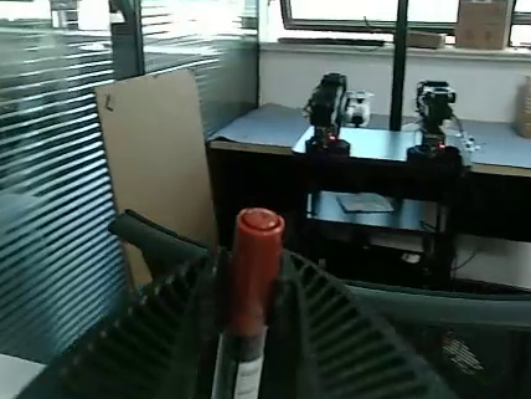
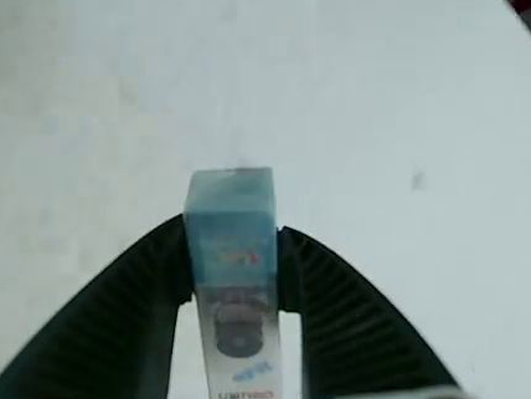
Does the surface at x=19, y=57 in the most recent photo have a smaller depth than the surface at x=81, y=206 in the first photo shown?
Yes
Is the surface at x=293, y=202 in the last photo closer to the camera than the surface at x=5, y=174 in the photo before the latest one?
Yes
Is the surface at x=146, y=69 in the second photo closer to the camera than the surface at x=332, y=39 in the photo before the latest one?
Yes
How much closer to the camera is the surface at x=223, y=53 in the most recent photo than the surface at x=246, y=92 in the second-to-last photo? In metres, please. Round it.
1.7 meters
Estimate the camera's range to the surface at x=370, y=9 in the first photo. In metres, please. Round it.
2.1 meters
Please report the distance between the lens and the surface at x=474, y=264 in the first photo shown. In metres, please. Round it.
2.0 meters
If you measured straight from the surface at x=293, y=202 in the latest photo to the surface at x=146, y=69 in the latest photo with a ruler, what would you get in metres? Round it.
0.1 meters
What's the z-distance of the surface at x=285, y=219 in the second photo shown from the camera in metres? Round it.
0.3 meters
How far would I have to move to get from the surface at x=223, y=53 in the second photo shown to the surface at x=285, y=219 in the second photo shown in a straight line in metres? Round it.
0.1 meters
